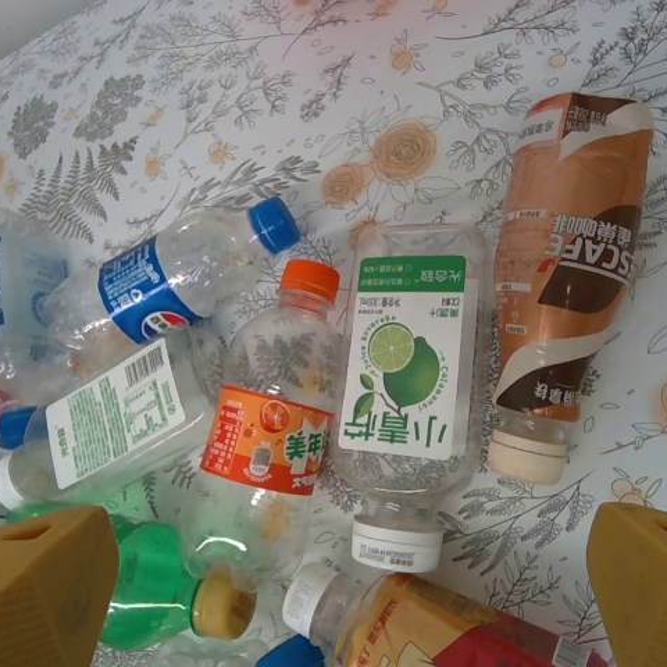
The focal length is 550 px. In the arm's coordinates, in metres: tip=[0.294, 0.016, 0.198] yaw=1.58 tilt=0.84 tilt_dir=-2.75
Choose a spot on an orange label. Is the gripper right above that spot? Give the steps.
Orange label: at (268, 441)
Going straight down, the gripper lands at: (505, 512)
Error right in the image ≈ -0.095 m
Error up in the image ≈ 0.032 m
Image right, in the arm's axes = (cos(yaw), sin(yaw)) = (cos(1.58), sin(1.58)) = (-0.009, 1.000)
Image up, in the arm's axes = (-sin(yaw), cos(yaw)) = (-1.000, -0.009)
Move = error right × image right + error up × image up = -0.095 × (-0.009, 1.000) + 0.032 × (-1.000, -0.009) = (-0.031, -0.095) m
New position = tip + move = (0.294, 0.016) + (-0.031, -0.095) = (0.263, -0.079) m
Distance to move = √((-0.031)² + (-0.095)²) = 0.100 m
Lined up (within 0.02 m)? 0.100 ≥ 0.02, so no
